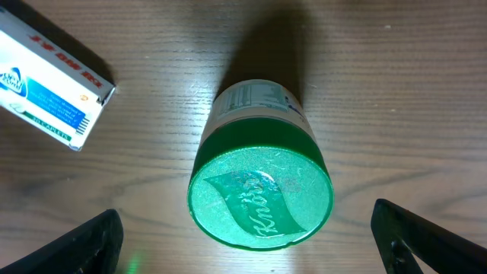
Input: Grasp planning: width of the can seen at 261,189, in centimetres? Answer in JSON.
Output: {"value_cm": 6.0}
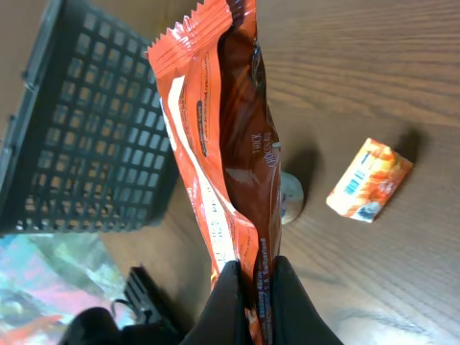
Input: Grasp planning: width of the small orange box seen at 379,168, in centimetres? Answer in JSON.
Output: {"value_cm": 4.9}
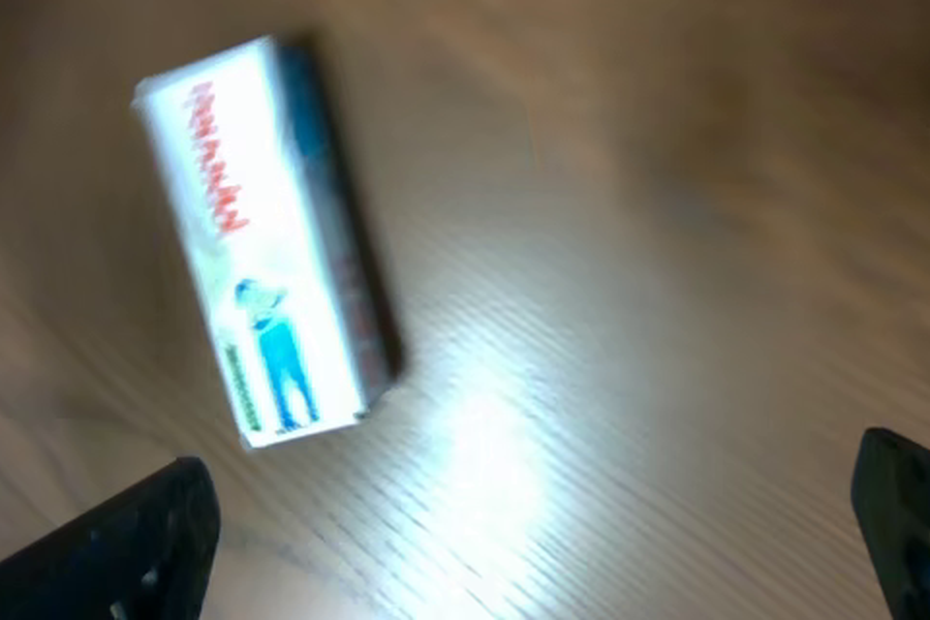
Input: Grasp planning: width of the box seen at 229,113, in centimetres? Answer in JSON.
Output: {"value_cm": 5.2}
